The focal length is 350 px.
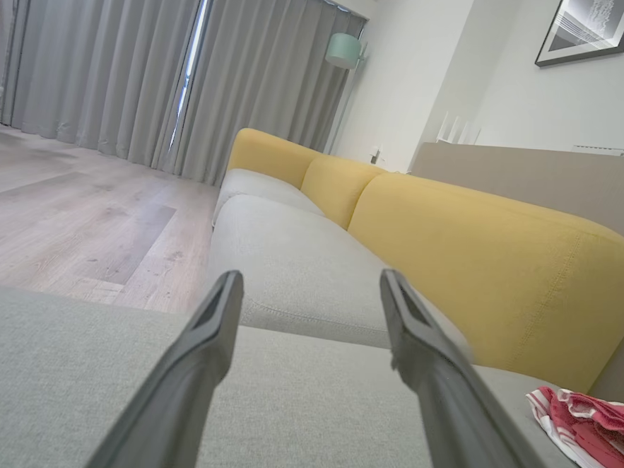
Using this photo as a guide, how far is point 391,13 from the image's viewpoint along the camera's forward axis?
2927 millimetres

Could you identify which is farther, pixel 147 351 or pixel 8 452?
pixel 147 351

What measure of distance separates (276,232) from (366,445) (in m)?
0.759

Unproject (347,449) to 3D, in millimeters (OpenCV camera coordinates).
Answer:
(29, 177, 272)

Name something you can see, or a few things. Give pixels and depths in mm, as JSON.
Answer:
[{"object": "garment", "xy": [620, 444], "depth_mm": 338}]

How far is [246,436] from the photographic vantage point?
254 mm

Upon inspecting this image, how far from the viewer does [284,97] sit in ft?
11.596

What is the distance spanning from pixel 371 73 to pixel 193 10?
171.5cm

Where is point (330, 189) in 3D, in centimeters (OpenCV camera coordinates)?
(10.8, -27.0, 211.0)

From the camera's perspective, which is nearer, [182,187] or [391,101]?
[391,101]

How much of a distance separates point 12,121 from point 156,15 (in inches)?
62.79

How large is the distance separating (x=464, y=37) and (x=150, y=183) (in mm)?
2326

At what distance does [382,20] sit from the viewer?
3.086 meters

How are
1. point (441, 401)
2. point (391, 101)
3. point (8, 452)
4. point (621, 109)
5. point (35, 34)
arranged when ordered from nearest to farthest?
point (441, 401) < point (8, 452) < point (621, 109) < point (391, 101) < point (35, 34)

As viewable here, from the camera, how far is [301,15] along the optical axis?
3.380 m

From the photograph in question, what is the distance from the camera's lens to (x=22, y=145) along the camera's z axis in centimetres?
252.7

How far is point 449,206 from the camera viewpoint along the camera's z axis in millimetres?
1079

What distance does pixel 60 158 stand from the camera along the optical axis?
8.254ft
